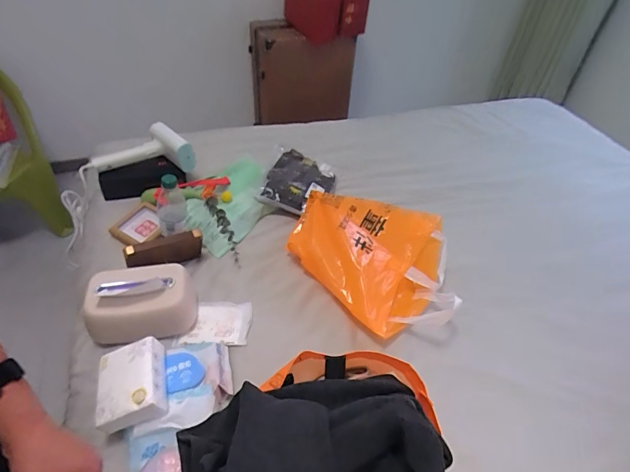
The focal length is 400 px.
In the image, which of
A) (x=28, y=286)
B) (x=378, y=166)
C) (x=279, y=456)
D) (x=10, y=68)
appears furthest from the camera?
(x=28, y=286)

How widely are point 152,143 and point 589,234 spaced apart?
1163 millimetres

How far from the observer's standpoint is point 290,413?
47.5 centimetres

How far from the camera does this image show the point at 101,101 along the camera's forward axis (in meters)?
1.461

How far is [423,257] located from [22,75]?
1576 mm

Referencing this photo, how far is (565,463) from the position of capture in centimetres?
66.6

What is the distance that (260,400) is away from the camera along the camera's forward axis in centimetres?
49.6

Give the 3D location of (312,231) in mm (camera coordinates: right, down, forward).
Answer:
(-5, -10, 854)

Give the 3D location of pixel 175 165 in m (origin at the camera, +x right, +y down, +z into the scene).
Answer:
(-0.370, -0.186, 1.057)

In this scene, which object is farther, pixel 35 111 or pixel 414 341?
pixel 35 111

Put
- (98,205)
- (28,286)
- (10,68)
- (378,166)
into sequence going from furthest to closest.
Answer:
(28,286) → (10,68) → (378,166) → (98,205)

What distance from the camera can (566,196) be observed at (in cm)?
112.2

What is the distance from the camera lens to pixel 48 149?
1576 mm

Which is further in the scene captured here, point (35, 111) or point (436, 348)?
point (35, 111)

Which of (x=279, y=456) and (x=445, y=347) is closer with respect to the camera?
(x=279, y=456)

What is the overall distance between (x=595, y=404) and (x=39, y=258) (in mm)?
1880

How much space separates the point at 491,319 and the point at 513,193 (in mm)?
426

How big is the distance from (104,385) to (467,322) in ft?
2.299

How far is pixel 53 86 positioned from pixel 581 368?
182.2 cm

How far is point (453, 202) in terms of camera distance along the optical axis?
42.99 inches

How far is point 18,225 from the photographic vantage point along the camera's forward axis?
1.618 meters

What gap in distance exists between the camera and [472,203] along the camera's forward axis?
109.4 centimetres

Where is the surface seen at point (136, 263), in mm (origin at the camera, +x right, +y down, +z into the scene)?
(-361, 56, 806)
